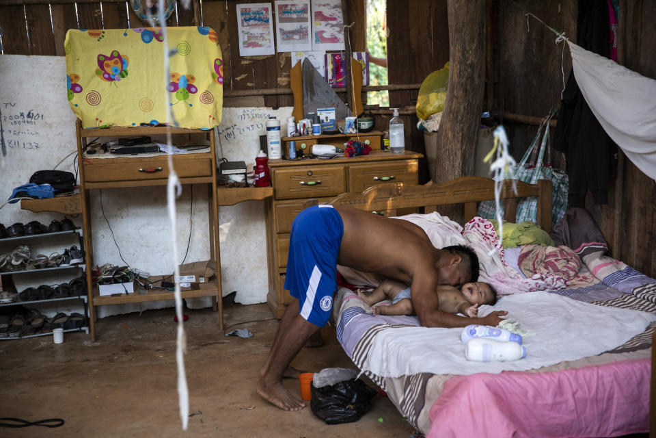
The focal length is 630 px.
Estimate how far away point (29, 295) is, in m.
4.125
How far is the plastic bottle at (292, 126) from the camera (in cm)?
445.3
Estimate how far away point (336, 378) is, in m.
3.023
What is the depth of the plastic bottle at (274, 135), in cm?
437.5
